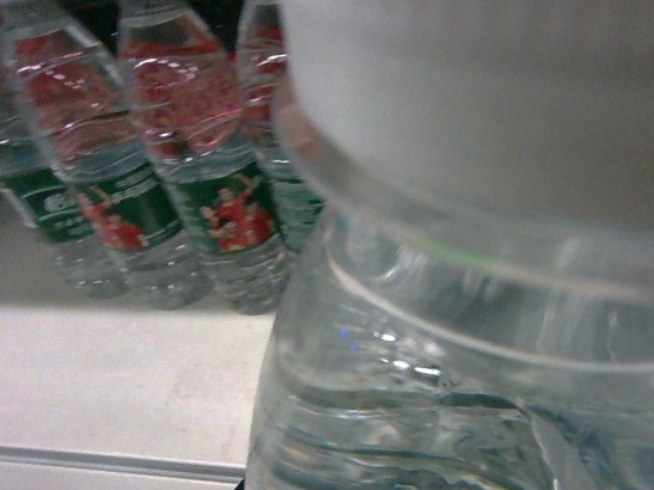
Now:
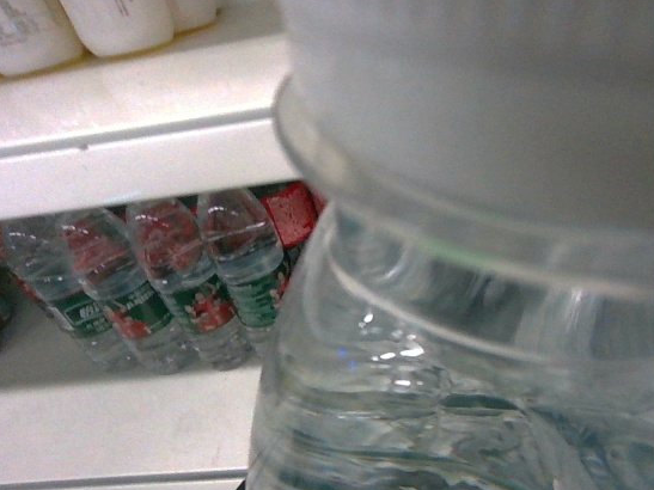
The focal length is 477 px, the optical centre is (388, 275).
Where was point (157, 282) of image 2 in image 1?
[162, 163]
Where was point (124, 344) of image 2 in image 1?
[110, 260]
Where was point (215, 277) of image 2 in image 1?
[254, 168]
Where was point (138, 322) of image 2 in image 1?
[129, 225]
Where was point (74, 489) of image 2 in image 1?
[15, 462]
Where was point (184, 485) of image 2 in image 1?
[177, 480]
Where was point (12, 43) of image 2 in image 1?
out of view
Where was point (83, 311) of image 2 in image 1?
[50, 201]
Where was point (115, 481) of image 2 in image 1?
[76, 457]
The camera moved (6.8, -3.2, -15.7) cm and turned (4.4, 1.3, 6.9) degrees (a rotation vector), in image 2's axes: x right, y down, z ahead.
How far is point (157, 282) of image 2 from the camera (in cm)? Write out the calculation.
In image 1: (162, 163)
Lens distortion: small
Without the rotation = (162, 163) rotated by (-4.4, -1.3, -6.9) degrees = (142, 228)
Disparity in y = 228 - 282 = -54 px
Pixels from centre = 228 - 275 = -47 px
Depth = (focal length * move down - pixels from centre * move ahead) / disparity = (477 * (-3.2) - (-47) * (-15.7)) / (-54) = (-1526.4 - 737.9) / (-54) = -2264.3 / (-54) = 41.9 cm
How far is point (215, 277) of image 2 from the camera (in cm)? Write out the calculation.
In image 1: (254, 168)
Lens distortion: small
Without the rotation = (254, 168) rotated by (-4.4, -1.3, -6.9) degrees = (234, 223)
Disparity in y = 223 - 277 = -54 px
Pixels from centre = 223 - 275 = -52 px
Depth = (focal length * move down - pixels from centre * move ahead) / disparity = (477 * (-3.2) - (-52) * (-15.7)) / (-54) = (-1526.4 - 816.4) / (-54) = -2342.8 / (-54) = 43.4 cm
